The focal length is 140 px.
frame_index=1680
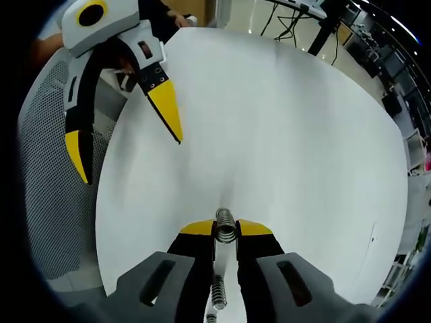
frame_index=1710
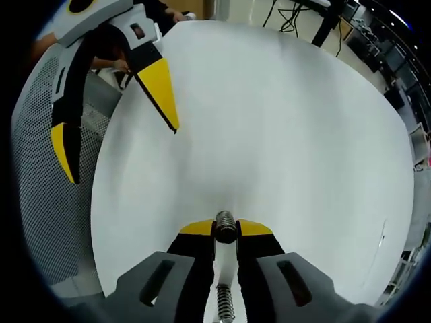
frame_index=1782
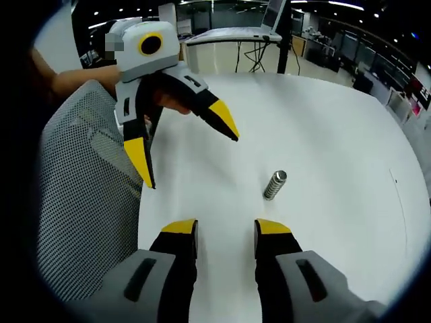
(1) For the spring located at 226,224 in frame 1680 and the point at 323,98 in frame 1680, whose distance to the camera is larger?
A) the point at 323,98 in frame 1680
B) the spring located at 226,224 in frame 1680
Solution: A
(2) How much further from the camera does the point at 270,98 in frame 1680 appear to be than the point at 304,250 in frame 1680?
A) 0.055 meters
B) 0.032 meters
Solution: A
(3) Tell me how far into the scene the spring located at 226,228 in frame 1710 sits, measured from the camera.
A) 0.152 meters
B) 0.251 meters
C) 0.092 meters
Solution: C
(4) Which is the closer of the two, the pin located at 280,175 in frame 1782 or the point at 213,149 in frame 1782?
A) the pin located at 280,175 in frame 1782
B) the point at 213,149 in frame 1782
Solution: A
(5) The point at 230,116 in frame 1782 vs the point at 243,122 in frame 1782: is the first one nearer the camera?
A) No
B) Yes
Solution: B
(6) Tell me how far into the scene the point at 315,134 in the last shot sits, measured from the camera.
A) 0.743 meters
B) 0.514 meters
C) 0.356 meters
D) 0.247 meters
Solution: D
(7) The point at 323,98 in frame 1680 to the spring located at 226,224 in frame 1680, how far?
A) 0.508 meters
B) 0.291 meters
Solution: B
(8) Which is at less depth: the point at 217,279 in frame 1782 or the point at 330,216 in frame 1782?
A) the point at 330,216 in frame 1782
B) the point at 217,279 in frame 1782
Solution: B
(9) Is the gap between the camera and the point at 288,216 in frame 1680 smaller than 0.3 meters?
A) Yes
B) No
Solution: A
